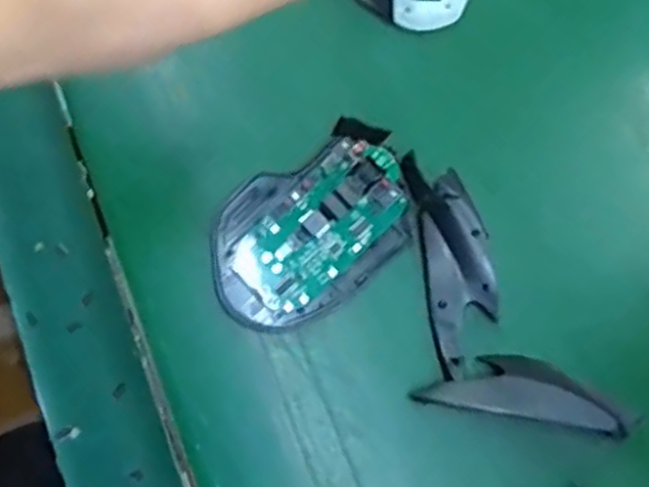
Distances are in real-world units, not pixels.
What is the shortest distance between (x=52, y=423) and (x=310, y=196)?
16.2cm

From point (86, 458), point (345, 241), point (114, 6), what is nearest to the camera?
point (114, 6)

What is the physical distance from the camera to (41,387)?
0.32m

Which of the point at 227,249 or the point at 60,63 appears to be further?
the point at 227,249

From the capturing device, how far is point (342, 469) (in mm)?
336

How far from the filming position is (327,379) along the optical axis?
0.34m

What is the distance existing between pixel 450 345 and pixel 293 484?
98 millimetres

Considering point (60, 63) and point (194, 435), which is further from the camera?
point (194, 435)

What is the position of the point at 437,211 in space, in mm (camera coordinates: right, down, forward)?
(54, -17, 357)

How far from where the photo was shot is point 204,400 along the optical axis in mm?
335

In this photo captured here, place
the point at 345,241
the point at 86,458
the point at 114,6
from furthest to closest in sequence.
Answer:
the point at 345,241, the point at 86,458, the point at 114,6

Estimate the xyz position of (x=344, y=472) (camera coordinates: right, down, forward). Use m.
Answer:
(0.007, 0.103, 0.335)

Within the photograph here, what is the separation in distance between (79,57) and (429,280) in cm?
21.4

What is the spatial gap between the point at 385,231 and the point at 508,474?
123mm

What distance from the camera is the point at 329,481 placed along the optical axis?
1.095 feet

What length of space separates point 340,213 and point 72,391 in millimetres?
153

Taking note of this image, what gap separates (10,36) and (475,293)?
24.8cm

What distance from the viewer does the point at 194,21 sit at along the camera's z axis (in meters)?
0.20

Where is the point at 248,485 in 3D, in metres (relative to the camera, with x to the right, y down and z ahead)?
(-0.035, 0.109, 0.329)

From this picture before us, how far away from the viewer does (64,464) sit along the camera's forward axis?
0.32 metres

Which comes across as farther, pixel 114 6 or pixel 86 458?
pixel 86 458

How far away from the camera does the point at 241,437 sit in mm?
333

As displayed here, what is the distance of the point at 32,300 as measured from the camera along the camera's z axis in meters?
0.33
